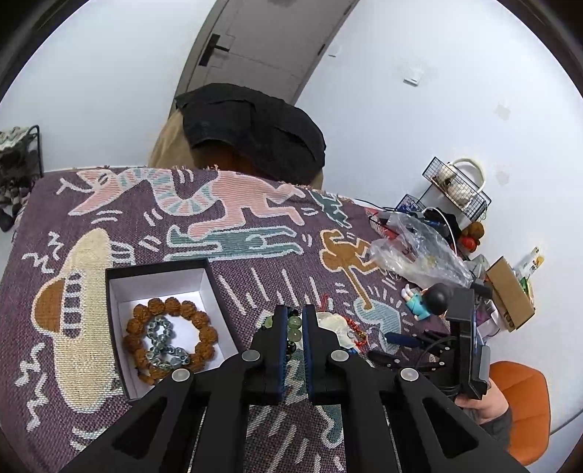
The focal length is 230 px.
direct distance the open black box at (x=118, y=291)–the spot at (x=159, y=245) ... 104 mm.
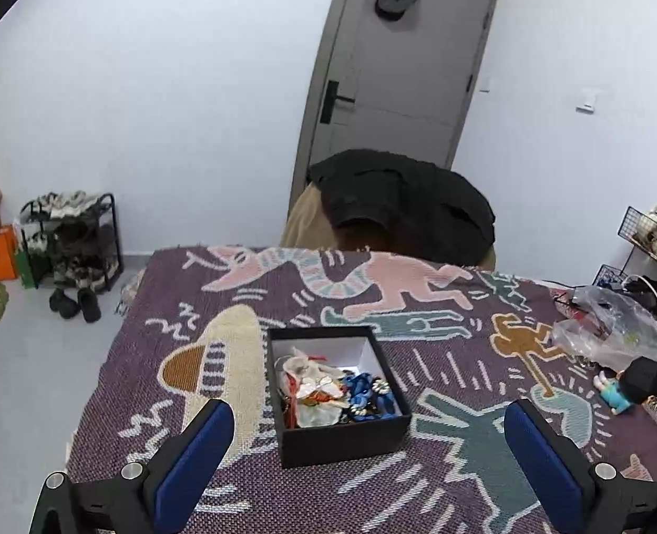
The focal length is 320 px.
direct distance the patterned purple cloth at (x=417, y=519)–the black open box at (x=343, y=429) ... 105 mm.
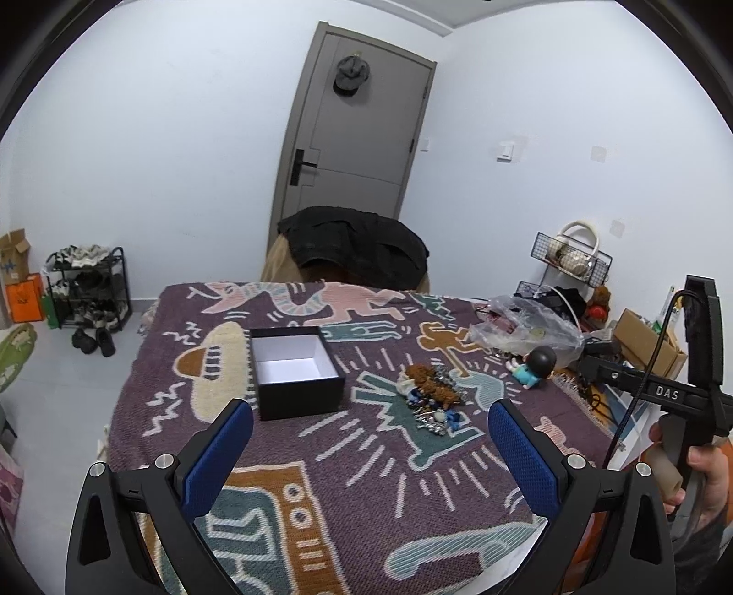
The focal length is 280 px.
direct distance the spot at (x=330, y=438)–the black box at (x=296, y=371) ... 125 mm.
